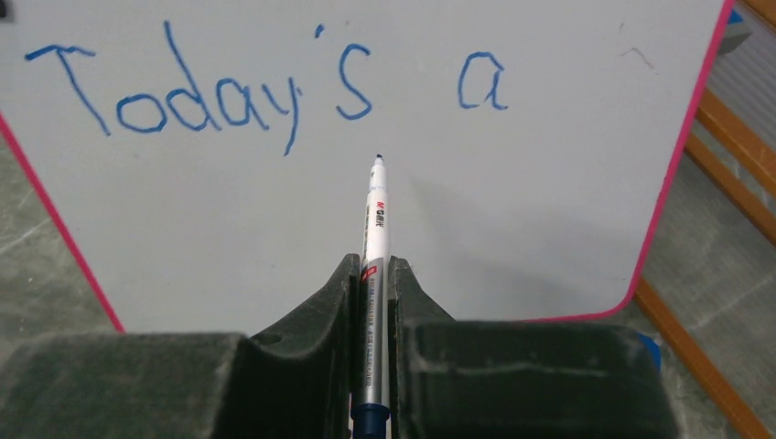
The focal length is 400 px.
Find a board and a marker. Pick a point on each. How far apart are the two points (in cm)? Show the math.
Board: pixel (200, 119), depth ≈ 23.3 cm
Marker: pixel (370, 413), depth ≈ 9.4 cm
Difference across the image ≈ 15.1 cm
Depth difference = 23.3 - 9.4 = 13.9 cm
Distance = √(difference across the image² + depth difference²) = √(15.1² + 13.9²) = 20.5 cm
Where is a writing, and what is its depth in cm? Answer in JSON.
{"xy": [146, 112], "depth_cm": 22.9}
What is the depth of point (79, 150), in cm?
23.8
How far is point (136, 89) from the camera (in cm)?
22.2
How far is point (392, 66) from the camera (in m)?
0.223
